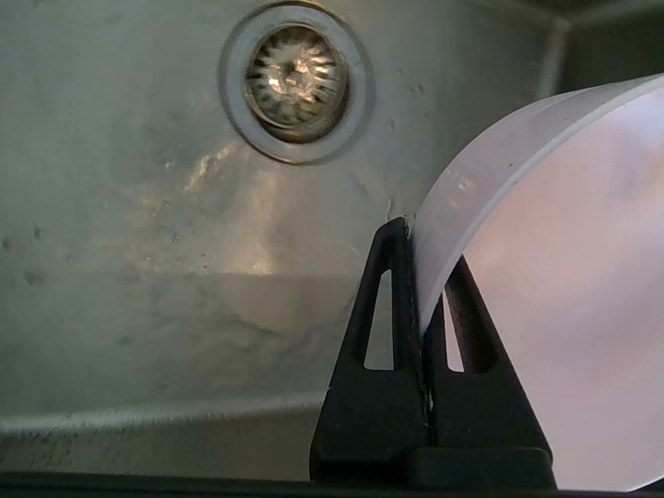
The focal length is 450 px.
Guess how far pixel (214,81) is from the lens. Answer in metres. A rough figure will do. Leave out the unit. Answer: 0.33
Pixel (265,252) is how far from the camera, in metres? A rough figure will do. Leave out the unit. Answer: 0.37
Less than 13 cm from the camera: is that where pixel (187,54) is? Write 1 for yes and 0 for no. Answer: 0
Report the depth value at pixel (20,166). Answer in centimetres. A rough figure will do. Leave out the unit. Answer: 30
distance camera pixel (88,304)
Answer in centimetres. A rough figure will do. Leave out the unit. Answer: 33
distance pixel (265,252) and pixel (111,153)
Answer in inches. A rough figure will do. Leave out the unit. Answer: 5
